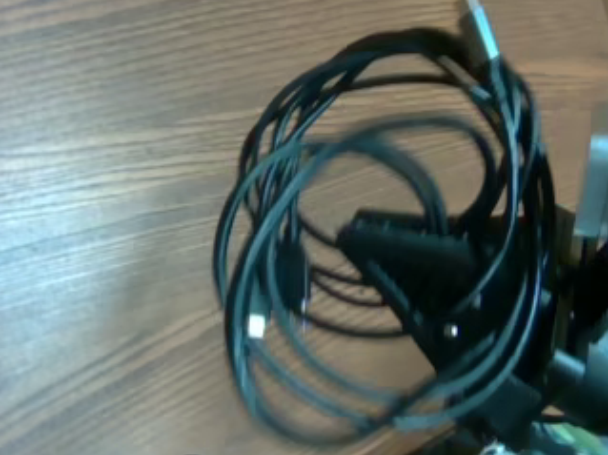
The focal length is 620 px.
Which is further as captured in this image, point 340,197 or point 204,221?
point 340,197

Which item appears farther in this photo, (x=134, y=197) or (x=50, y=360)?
(x=134, y=197)

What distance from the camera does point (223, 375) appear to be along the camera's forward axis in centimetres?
53.3

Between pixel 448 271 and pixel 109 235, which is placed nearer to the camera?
pixel 448 271

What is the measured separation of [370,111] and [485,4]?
253 millimetres

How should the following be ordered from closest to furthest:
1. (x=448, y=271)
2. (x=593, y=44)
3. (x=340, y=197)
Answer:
(x=448, y=271)
(x=340, y=197)
(x=593, y=44)

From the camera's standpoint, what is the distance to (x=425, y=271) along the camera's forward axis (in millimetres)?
258

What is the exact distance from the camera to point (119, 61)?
0.547m

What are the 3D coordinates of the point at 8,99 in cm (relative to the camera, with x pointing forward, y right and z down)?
(49.8, -22.5, -9.7)

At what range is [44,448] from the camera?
460 mm

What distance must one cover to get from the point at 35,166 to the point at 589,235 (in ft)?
1.384

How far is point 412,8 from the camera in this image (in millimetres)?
723

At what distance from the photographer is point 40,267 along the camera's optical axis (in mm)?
484

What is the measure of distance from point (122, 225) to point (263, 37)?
23.6 cm

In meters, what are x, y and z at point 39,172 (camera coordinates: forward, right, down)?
(0.498, -0.204, -0.042)

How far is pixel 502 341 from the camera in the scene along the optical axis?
0.234m

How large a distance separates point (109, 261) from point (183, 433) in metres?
0.153

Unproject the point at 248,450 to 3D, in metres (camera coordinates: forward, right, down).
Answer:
(0.530, -0.048, 0.194)

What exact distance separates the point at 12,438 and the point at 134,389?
0.300 ft

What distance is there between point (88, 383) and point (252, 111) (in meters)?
0.283

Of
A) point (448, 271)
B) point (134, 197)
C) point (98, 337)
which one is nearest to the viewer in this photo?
point (448, 271)

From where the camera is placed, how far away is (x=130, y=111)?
0.542 metres

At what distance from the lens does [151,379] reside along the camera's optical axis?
50.5cm
